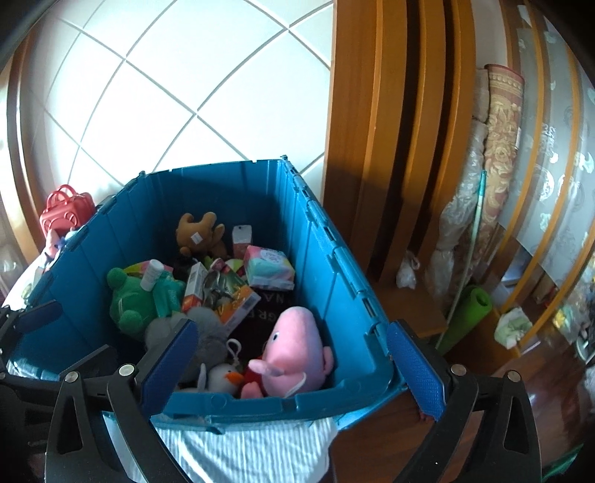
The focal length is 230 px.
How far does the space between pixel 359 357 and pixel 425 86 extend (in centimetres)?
72.0

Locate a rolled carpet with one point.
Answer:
[502,149]

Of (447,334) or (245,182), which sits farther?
(447,334)

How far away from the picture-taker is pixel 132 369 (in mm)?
63

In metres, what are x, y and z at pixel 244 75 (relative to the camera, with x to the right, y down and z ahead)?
(-0.154, -0.566, 0.553)

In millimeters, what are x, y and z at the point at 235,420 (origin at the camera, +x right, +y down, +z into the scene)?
(-37, 108, 116)

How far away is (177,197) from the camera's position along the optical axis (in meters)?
0.562

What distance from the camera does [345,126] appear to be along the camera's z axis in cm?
58.0

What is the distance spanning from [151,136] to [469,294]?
1527mm

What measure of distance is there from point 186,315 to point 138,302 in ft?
0.283

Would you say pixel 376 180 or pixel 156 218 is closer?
pixel 156 218

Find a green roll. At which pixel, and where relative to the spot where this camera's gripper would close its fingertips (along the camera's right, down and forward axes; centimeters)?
(469, 316), offset (85.3, 26.8, 71.3)

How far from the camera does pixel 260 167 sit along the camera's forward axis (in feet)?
1.869

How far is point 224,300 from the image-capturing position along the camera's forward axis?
0.355 metres

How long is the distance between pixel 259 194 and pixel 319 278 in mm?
404

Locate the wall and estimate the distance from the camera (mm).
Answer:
(263,80), 570 mm

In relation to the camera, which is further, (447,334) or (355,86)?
(447,334)

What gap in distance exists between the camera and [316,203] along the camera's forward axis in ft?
1.041

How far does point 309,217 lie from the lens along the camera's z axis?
1.020ft

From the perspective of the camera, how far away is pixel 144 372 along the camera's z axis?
6.4cm
